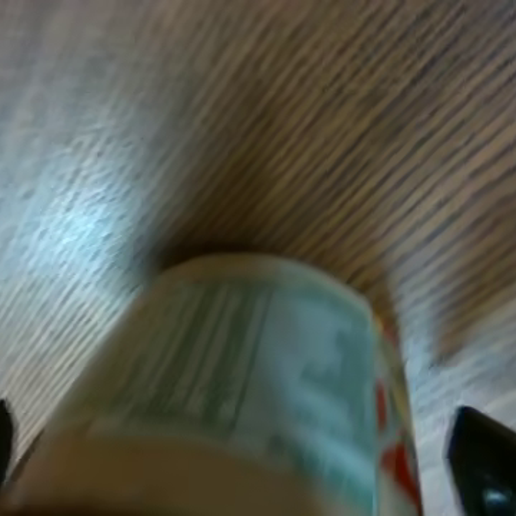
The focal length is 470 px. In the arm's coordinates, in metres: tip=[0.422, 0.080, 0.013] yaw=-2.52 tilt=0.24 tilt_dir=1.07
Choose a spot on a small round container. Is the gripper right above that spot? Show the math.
Small round container: at (250, 374)
Going straight down, the gripper lands at: (252, 347)
Error right in the picture: about 0.006 m
Error up in the picture: about 0.027 m, ignoring height (the point only appears below the landing spot because of the viewpoint)
Picture right, in the arm's axes = (cos(yaw), sin(yaw)) = (cos(-2.52), sin(-2.52)) = (-0.813, -0.582)
Picture up, in the arm's axes = (-sin(yaw), cos(yaw)) = (0.582, -0.813)
Move = error right * picture right + error up * picture up = 0.006 * (-0.813, -0.582) + 0.027 * (0.582, -0.813) = (0.011, -0.025) m
New position = tip + move = (0.422, 0.080) + (0.011, -0.025) = (0.433, 0.055) m
Distance to move = sqrt(0.011^2 + (-0.025)^2) = 0.027 m
Lined up (within 0.02 m)? 0.027 >= 0.02, so no
